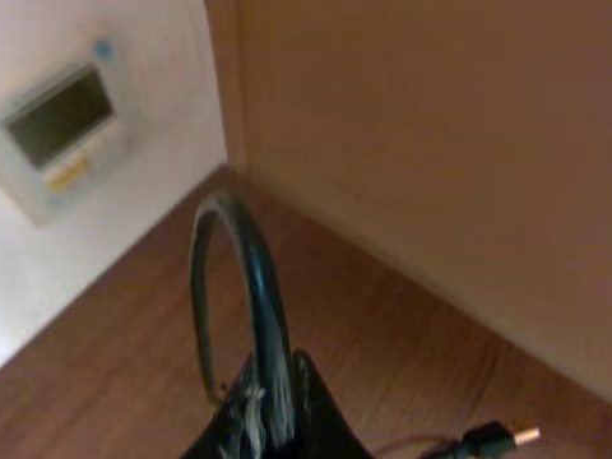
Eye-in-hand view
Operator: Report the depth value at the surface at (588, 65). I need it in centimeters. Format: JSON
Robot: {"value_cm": 26.3}
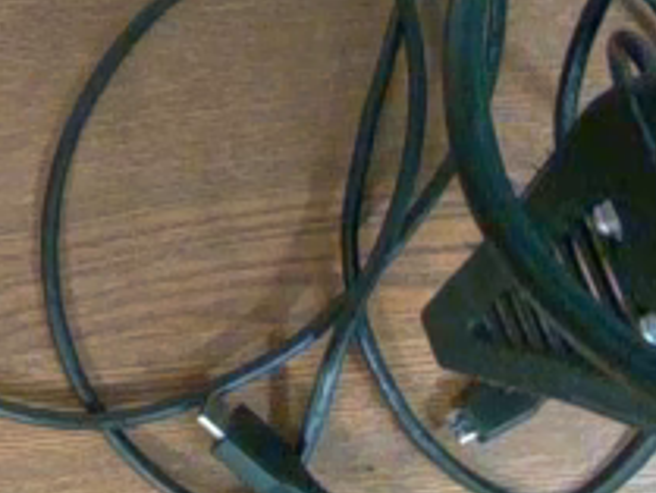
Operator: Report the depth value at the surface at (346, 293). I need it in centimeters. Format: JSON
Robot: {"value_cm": 33.9}
